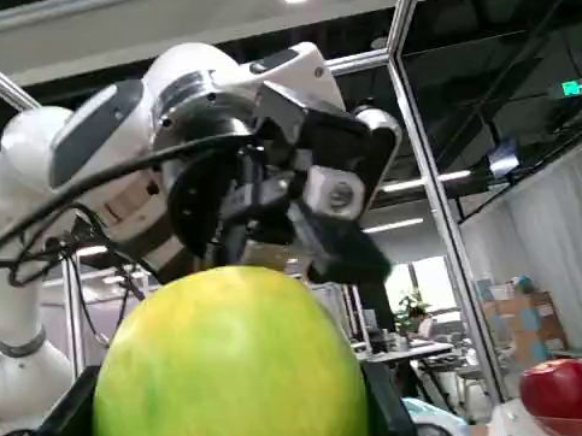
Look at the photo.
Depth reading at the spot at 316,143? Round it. about 21 cm
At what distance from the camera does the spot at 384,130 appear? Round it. about 25 cm
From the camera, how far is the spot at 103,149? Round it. about 30 cm
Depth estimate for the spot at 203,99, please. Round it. about 28 cm
